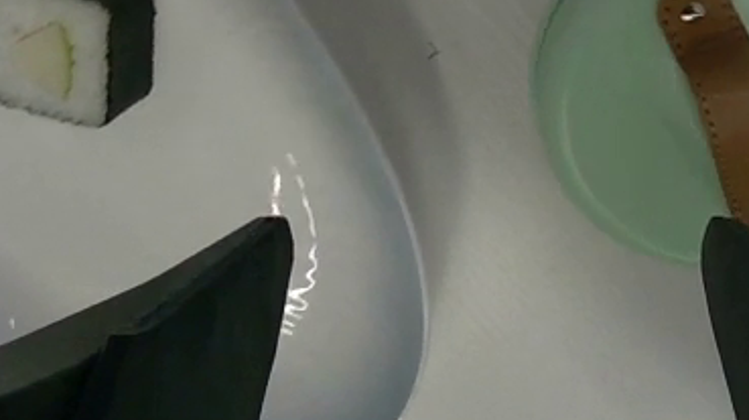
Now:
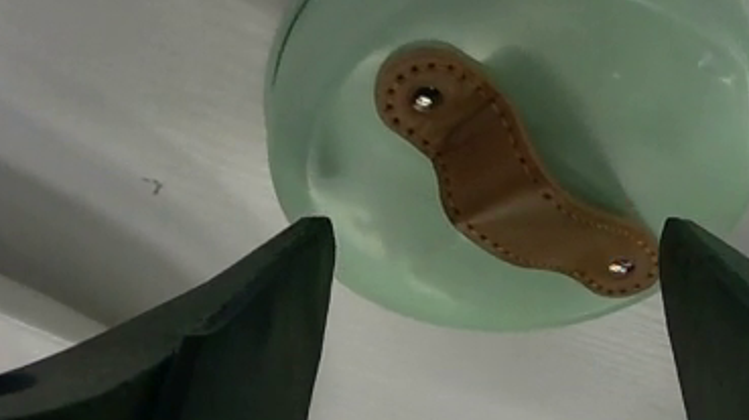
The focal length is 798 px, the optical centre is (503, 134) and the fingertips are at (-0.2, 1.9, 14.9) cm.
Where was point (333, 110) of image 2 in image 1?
[620, 3]
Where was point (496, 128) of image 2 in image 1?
[739, 44]
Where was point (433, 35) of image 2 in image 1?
out of view
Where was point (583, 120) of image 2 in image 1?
out of view
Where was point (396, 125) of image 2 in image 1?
[664, 25]
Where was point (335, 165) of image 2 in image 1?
[601, 51]
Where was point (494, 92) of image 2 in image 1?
[741, 23]
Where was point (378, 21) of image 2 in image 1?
out of view
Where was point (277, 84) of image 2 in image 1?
out of view
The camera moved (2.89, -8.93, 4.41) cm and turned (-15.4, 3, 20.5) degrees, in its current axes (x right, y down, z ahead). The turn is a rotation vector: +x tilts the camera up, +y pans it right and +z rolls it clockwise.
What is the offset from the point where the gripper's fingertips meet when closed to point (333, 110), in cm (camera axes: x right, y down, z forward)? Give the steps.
Same point in image 1: (620, 3)
Lens distortion: small
Corrected for the turn = (620, 3) rotated by (15.4, -3, -20.5) degrees = (489, -257)
Disparity in y = -257 - 110 = -367 px
Pixels from centre = -257 - 134 = -391 px
Depth = (focal length * move down - pixels from centre * move ahead) / disparity = (798 * (-8.93) - (-391) * 4.41) / (-367) = (-7126.14 - (-1724.31)) / (-367) = -5401.83 / (-367) = 14.7 cm
Right of the camera = (x - centre x) * depth / focal length = (333 - 503) * 14.7 / 798 = -3.1 cm
Down from the camera = (y - centre y) * depth / focal length = (110 - 134) * 14.7 / 798 = -0.4 cm
Offset = (right, down, depth) - fingertips = (-3.1, -0.4, 14.7) - (-0.2, 1.9, 14.9) = (-2.9, -2.3, -0.2) cm
Between the fingers? no
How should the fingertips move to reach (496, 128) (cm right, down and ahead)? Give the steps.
Same point in image 1: (739, 44)
Lens distortion: small
Corrected for the turn = (739, 44) rotated by (15.4, -3, -20.5) degrees = (623, -256)
Disparity in y = -256 - 128 = -384 px
Pixels from centre = -256 - 134 = -390 px
Depth = (focal length * move down - pixels from centre * move ahead) / disparity = (798 * (-8.93) - (-390) * 4.41) / (-384) = (-7126.14 - (-1719.9)) / (-384) = -5406.24 / (-384) = 14.1 cm
Right of the camera = (x - centre x) * depth / focal length = (496 - 503) * 14.1 / 798 = -0.1 cm
Down from the camera = (y - centre y) * depth / focal length = (128 - 134) * 14.1 / 798 = -0.1 cm
Offset = (right, down, depth) - fingertips = (-0.1, -0.1, 14.1) - (-0.2, 1.9, 14.9) = (0.1, -2.0, -0.8) cm
Between the fingers? no
